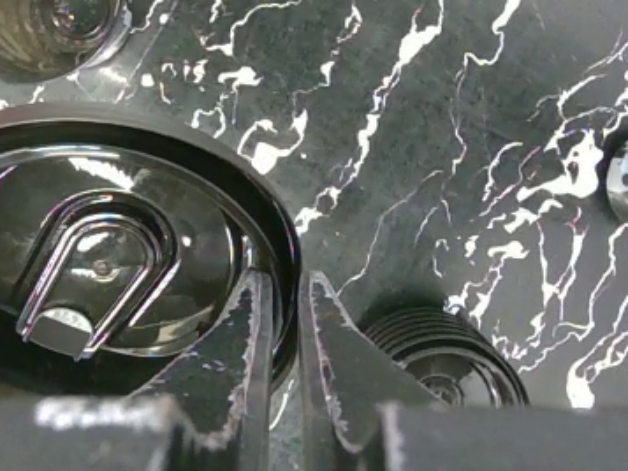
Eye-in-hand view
What depth does the camera see the lid at (76, 248) at (cm)? Number only.
=> 15.3
What depth does the camera see the surface at (516, 229) at (cm)? Number only.
=> 41.8
What depth does the camera see the surface at (231, 280) at (cm)? Number only.
=> 15.2
What depth does the camera see the surface at (233, 6) at (cm)? Number only.
=> 38.3
What depth does the camera see the surface at (586, 380) at (cm)? Number only.
=> 44.0
